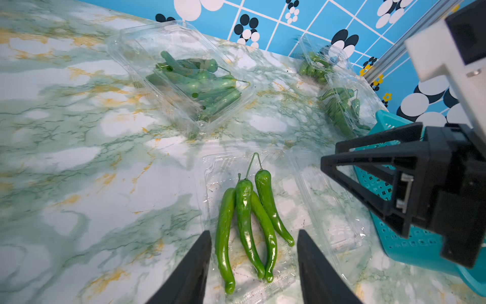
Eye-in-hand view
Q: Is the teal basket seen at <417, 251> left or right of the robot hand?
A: right
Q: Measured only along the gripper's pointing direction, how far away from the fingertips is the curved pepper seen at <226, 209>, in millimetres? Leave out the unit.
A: 89
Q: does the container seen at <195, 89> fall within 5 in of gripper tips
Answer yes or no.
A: no
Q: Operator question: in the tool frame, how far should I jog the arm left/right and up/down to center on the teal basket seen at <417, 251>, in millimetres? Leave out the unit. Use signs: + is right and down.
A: [241, 156]
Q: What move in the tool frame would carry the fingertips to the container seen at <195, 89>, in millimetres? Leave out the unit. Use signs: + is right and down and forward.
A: [-76, -45, 173]
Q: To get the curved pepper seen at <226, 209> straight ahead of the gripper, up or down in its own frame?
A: down
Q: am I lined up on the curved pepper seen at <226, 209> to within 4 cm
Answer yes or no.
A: no
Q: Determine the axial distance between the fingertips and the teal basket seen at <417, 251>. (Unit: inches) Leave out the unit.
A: 3.5
